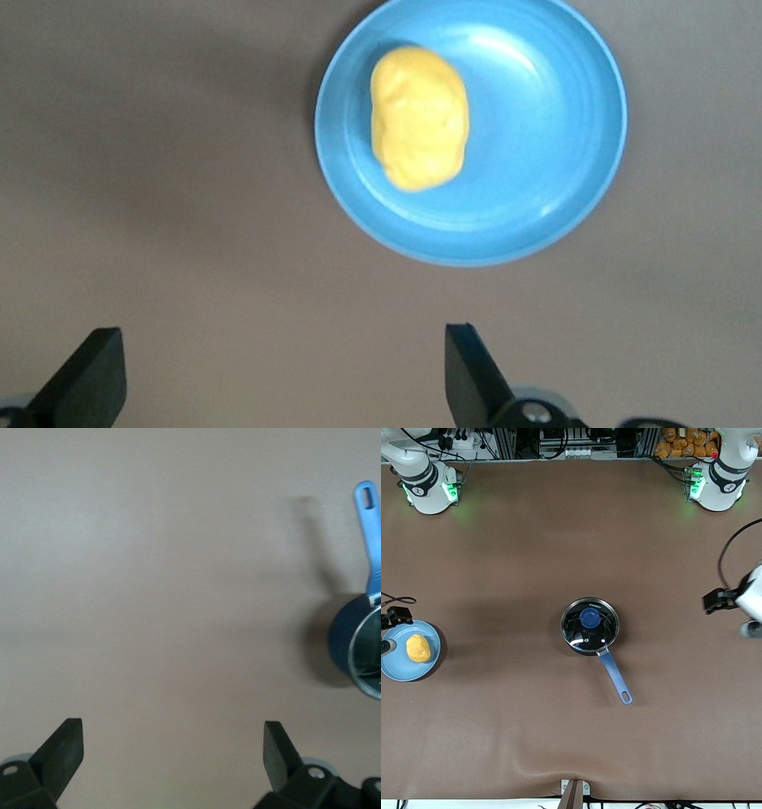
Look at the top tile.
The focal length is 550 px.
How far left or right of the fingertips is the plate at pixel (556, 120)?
right: 16.7 cm
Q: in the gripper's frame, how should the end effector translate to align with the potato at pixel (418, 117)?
right: 7.0 cm; up: 5.3 cm
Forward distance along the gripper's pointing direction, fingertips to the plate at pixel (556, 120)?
19.8 cm
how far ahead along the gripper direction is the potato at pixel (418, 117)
16.5 cm
